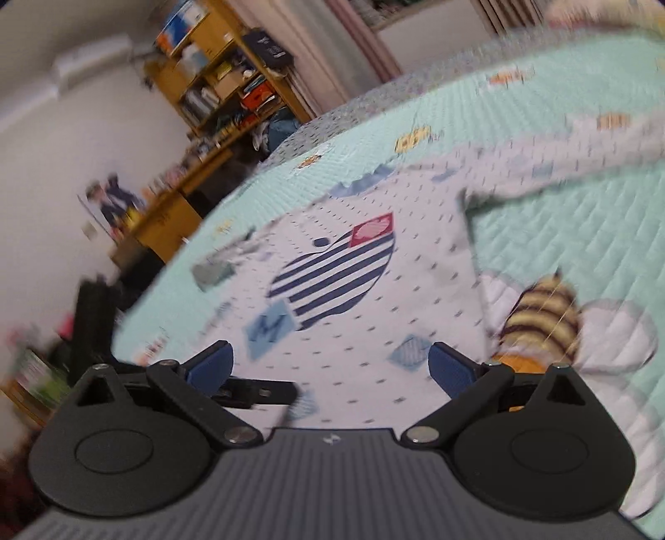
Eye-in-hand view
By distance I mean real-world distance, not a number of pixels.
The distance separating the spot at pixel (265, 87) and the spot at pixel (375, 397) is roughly 2.44 metres.
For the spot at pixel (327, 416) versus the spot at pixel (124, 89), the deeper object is the spot at pixel (124, 89).
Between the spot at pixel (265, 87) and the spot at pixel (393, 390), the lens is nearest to the spot at pixel (393, 390).
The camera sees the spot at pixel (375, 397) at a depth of 0.20 metres.
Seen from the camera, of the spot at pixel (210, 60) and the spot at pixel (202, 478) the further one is the spot at pixel (210, 60).
